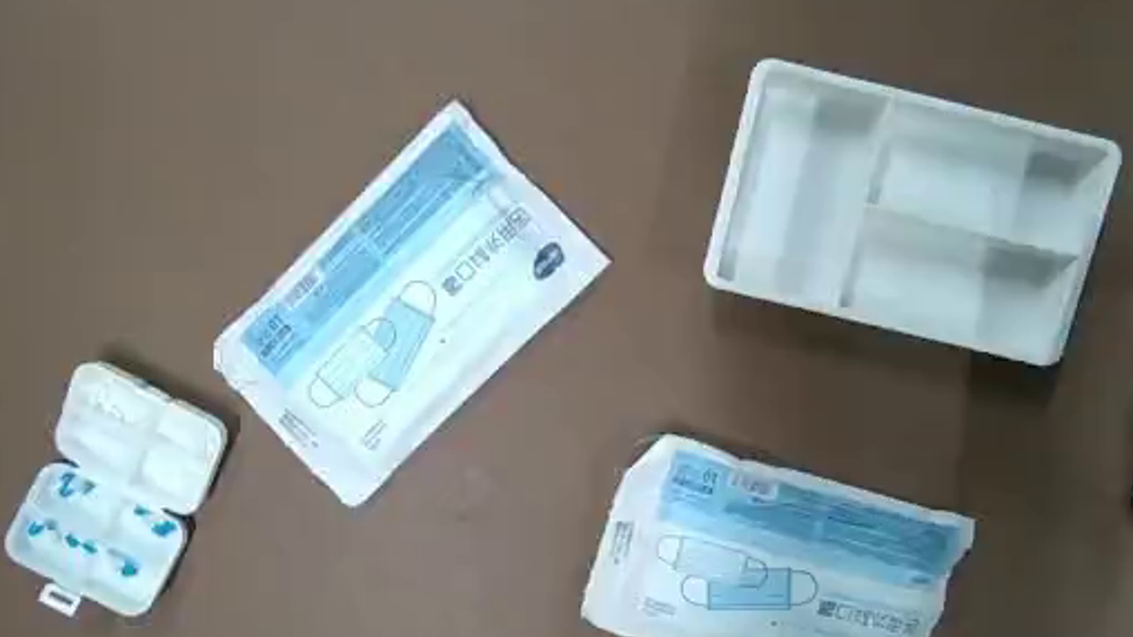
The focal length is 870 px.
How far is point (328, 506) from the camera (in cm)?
60.5
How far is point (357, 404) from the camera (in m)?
0.590
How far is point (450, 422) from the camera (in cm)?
59.5
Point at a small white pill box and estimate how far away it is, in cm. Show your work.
Position in the image: (96, 526)
Opposite edges: (42, 470), (188, 531)
Apparent size = sqrt((188 - 42)^2 + (531 - 470)^2) = 158 px
Actual size: about 10.9 cm
Distance from the camera = focal length * actual size / apparent size = 870 * 10.9 / 158 = 60.0 cm
